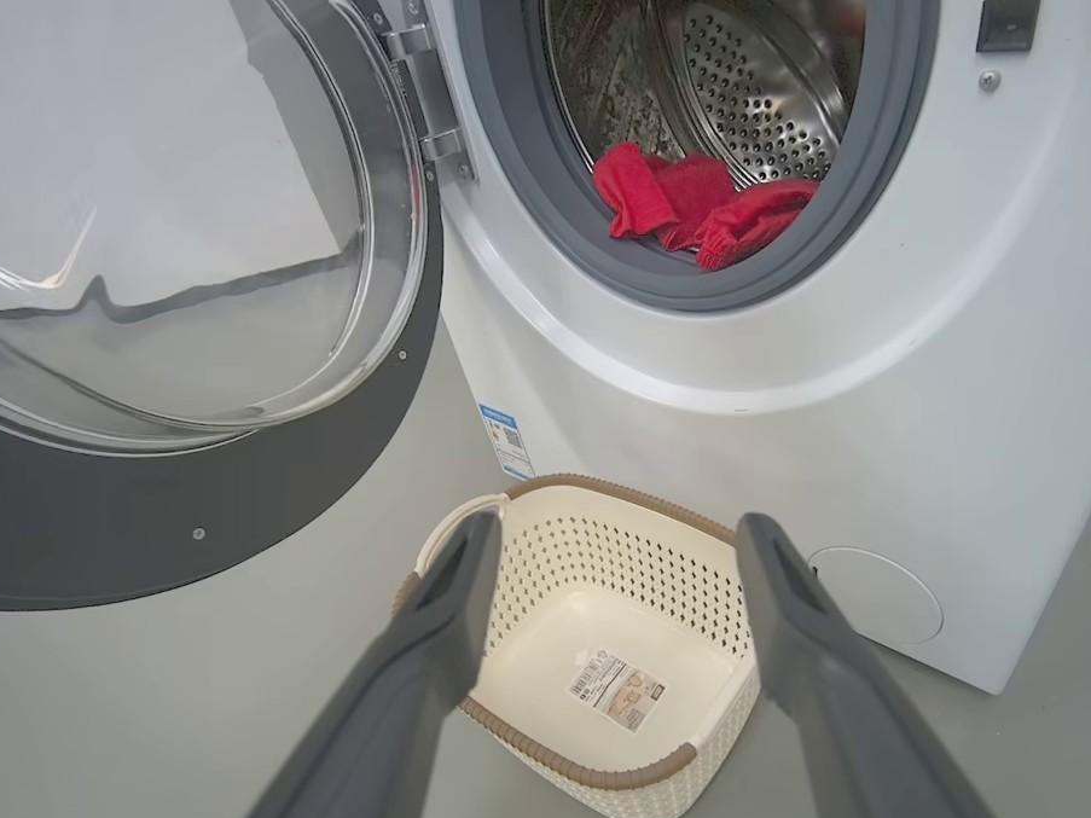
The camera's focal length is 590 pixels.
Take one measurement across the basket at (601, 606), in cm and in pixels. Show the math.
Actual span ≈ 22.4 cm
Opposite edges: (514, 752), (664, 502)
Span in the image = √((664 - 514)² + (752 - 502)²) = 292 px
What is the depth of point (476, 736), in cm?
50.6
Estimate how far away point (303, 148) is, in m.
0.40
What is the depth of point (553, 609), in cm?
59.5
